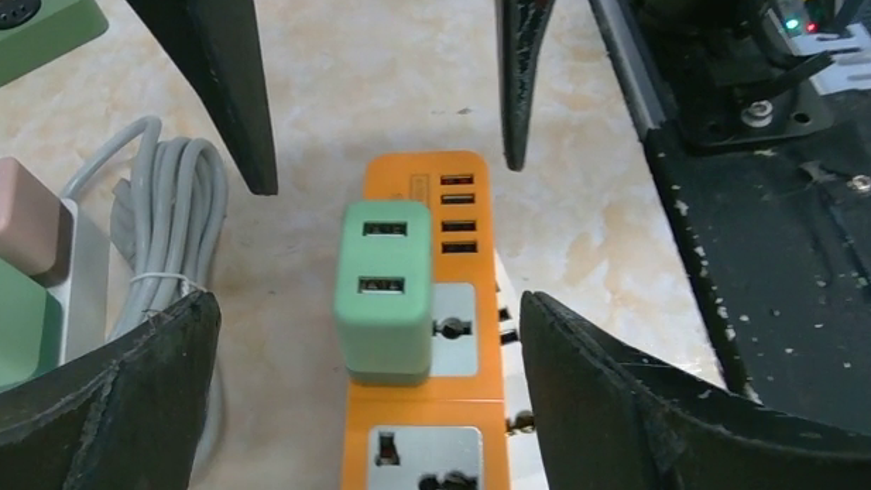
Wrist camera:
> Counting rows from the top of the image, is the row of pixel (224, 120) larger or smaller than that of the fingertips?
Smaller.
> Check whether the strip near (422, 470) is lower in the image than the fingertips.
Yes.
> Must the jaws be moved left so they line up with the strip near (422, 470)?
No.
